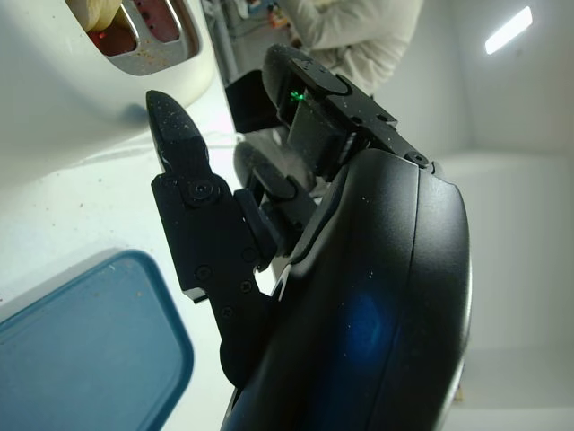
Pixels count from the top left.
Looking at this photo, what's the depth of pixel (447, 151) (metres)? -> Pixel (447, 151) sits about 3.019 metres away.
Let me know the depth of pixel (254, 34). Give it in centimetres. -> The camera is 251.4 centimetres from pixel (254, 34).
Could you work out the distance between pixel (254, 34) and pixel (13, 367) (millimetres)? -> Just about 2928 millimetres.
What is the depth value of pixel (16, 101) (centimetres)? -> Depth: 8.1 centimetres.
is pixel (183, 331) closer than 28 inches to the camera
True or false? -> True.
